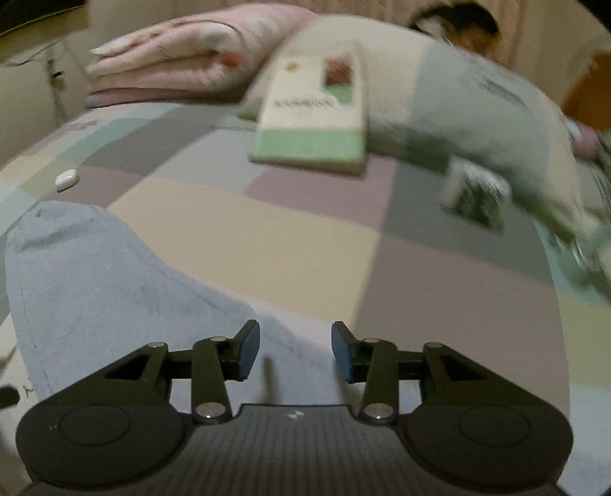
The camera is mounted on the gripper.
- point (469,225) z distance from camera: 0.315 meters
- point (374,60) z distance from camera: 0.377 meters
- point (253,46) z distance from camera: 0.519 meters
- point (349,239) z distance from camera: 0.296 meters
- point (374,200) z distance from camera: 0.347 meters
